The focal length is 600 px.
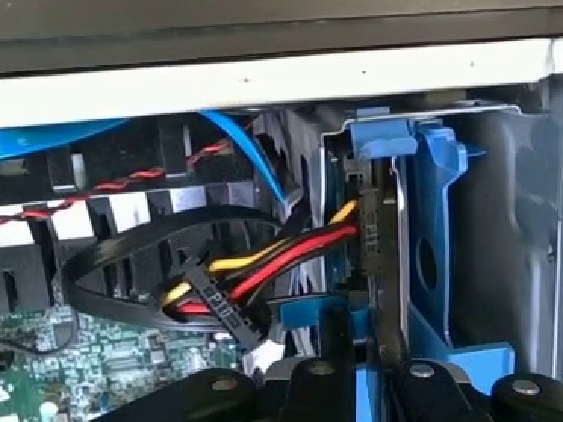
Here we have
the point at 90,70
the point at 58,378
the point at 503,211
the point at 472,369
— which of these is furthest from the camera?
the point at 58,378

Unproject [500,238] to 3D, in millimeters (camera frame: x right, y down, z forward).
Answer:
(79, 10, 212)

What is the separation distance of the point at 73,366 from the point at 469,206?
216 mm

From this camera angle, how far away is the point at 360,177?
0.551 ft

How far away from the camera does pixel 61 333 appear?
0.311 meters

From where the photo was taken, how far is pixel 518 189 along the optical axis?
198mm

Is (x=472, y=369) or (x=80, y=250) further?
(x=80, y=250)

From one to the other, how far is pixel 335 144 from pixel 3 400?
24.5cm

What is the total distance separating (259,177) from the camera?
0.709 feet

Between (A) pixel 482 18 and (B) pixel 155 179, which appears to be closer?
(A) pixel 482 18

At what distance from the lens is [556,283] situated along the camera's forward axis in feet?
0.587

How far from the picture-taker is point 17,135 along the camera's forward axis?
14.1cm

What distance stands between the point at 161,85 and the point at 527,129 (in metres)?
0.118

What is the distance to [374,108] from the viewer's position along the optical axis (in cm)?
16.3

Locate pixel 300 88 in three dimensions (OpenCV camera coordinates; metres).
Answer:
(0.005, -0.029, 0.140)

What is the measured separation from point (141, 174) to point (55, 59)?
7.3cm

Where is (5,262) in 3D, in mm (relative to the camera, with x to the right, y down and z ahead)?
(-98, 18, 218)

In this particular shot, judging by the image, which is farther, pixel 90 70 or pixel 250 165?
pixel 250 165

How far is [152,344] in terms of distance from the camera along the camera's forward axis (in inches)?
12.59

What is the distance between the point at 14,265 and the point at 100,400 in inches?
5.19

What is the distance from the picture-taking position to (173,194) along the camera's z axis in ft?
0.706

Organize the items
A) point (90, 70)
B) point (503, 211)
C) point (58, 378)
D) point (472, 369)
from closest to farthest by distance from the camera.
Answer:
point (90, 70) < point (472, 369) < point (503, 211) < point (58, 378)

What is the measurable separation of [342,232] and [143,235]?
0.267ft
